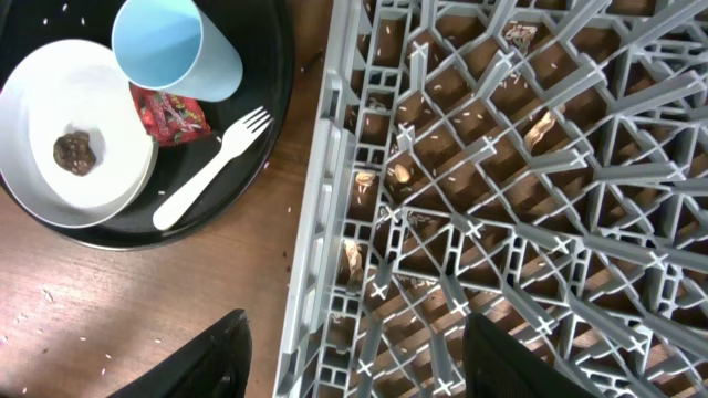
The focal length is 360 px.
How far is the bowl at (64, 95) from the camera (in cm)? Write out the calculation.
Actual size ≈ 18.7 cm
Edges: (32, 52), (104, 220)
Size in the image = √((104 - 32)² + (220 - 52)²) = 183 px
Depth = focal length · actual size / size in the image = 360 · 18.7 / 183 = 36.8 cm
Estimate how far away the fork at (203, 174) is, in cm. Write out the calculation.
Actual size ≈ 16.1 cm
Edges: (154, 225), (265, 110)
Size in the image = √((265 - 154)² + (225 - 110)²) = 160 px
Depth = focal length · actual size / size in the image = 360 · 16.1 / 160 = 36.2 cm
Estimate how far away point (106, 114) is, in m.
0.370
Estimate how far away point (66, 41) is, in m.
0.356
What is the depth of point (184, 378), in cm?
6.1
